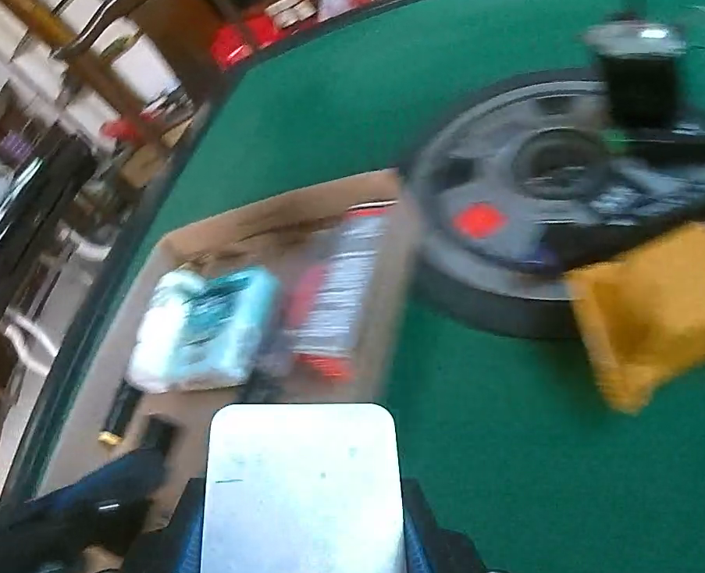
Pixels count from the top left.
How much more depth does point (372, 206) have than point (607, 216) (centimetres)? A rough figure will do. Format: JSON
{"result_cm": 3}
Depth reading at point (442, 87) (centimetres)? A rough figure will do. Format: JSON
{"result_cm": 35}
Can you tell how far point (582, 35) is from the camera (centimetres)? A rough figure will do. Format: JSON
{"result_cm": 31}
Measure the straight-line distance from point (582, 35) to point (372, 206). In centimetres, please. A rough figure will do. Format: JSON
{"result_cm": 25}
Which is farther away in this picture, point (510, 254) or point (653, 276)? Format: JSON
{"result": "point (510, 254)"}
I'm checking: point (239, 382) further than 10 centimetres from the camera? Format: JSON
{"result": true}
